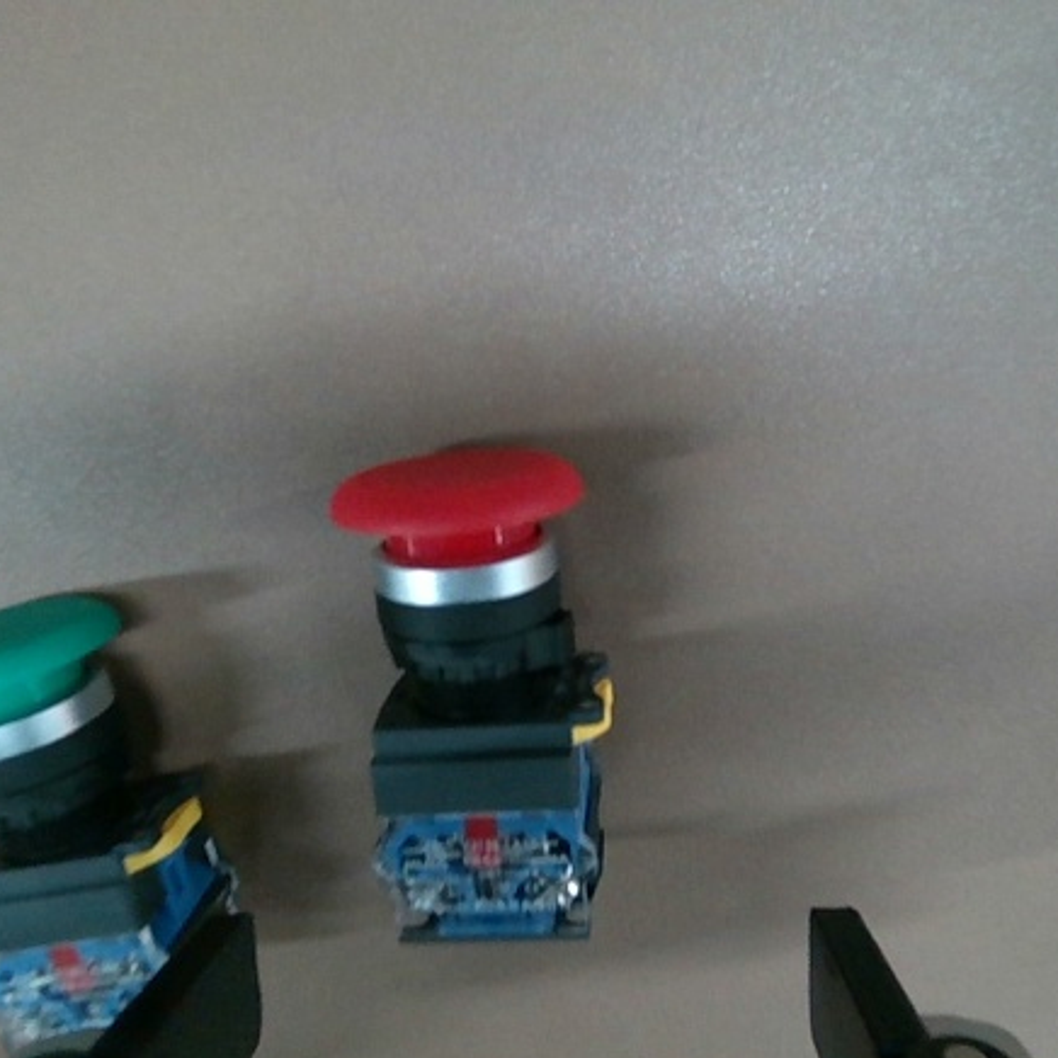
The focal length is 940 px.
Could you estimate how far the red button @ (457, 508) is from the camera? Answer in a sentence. The picture puts the red button @ (457, 508) at a depth of 13.6cm.
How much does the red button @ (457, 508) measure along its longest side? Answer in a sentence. Based on the photo, the length of the red button @ (457, 508) is estimated at 3.6cm.
